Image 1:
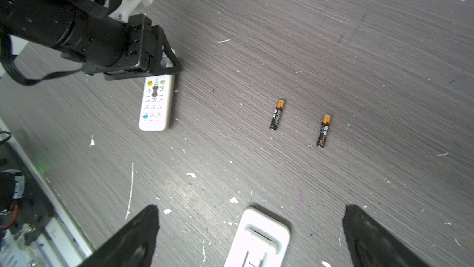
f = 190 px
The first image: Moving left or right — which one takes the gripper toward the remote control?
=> Left
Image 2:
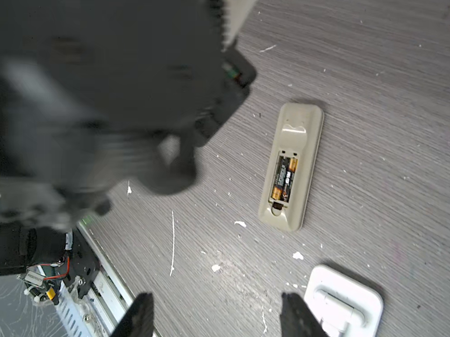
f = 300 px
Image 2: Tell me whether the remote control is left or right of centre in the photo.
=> Right
